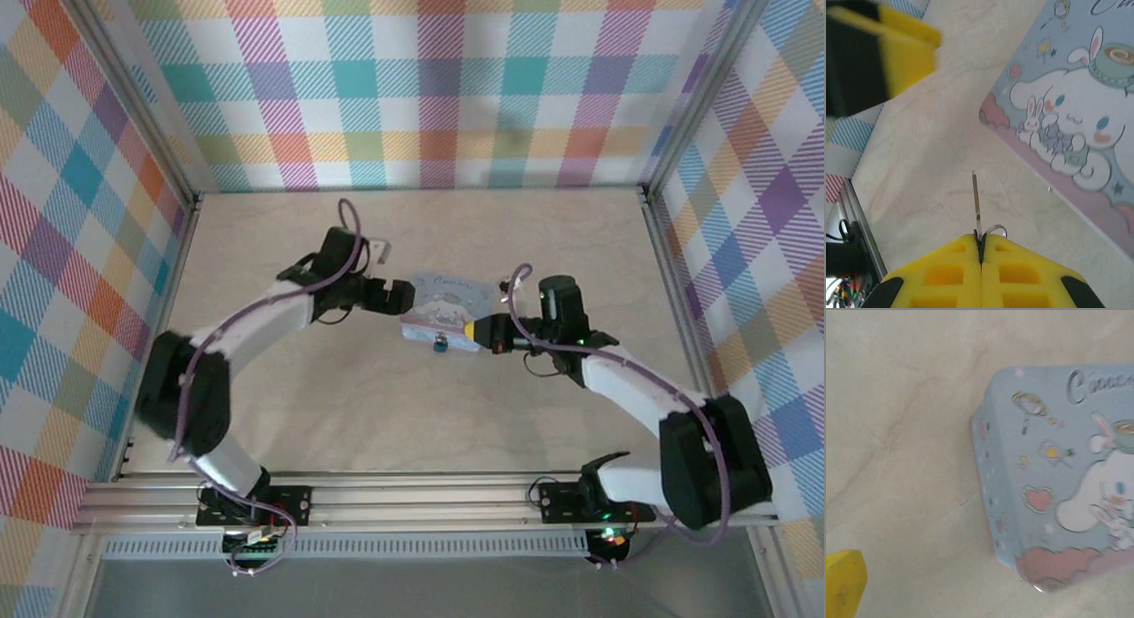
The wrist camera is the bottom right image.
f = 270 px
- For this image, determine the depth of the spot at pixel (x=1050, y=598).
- 0.217 m
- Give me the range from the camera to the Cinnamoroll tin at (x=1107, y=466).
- 0.164 m
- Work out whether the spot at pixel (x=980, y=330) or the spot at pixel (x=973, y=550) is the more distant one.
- the spot at pixel (x=980, y=330)
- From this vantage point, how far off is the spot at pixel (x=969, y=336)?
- 0.240 m
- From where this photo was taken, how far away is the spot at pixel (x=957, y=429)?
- 0.223 m
